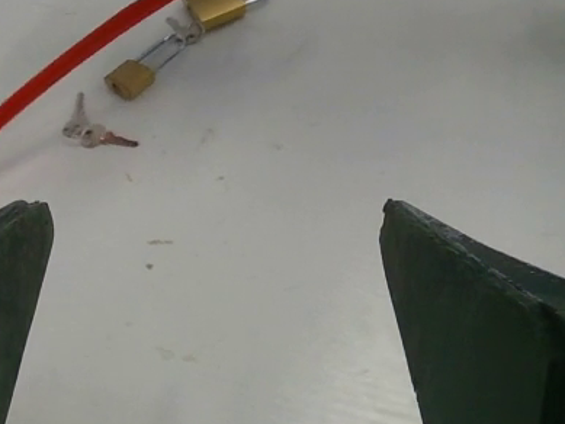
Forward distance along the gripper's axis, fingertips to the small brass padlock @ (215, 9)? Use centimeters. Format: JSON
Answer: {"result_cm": 29.1}
